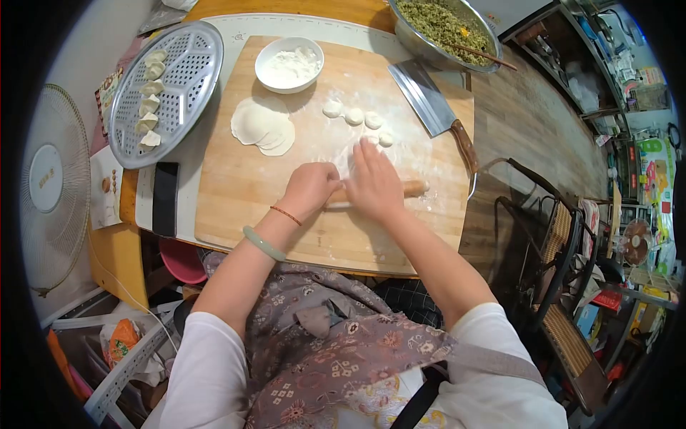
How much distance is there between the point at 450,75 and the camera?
0.47 m

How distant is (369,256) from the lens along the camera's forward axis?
43.6 cm

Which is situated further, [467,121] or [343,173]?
[467,121]

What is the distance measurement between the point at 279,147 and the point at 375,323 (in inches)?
13.37

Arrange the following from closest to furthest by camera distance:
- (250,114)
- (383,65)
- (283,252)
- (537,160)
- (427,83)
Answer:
(283,252) → (250,114) → (383,65) → (427,83) → (537,160)

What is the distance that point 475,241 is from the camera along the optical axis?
1.12 m

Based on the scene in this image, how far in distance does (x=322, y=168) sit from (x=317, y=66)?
0.687 feet

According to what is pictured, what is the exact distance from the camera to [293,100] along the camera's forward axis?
385 millimetres

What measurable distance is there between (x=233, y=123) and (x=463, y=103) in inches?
20.94

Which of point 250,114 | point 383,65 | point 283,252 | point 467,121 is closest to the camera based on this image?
point 283,252

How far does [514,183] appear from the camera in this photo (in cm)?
122.0

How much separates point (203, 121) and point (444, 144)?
540 millimetres

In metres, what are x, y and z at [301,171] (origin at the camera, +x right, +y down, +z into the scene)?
(-0.085, -0.060, 0.332)

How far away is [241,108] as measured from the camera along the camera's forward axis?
0.36 meters

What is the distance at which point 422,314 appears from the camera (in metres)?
0.44

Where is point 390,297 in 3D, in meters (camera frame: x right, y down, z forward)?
(0.075, 0.194, 0.460)

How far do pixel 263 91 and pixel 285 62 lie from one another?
0.252ft

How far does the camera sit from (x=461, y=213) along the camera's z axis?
0.48 meters

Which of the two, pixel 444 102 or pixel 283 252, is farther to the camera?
pixel 444 102

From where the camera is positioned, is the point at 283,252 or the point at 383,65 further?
the point at 383,65

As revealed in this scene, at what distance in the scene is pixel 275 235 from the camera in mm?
279

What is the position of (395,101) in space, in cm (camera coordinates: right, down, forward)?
(8.4, -23.5, 43.0)

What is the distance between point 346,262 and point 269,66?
426mm
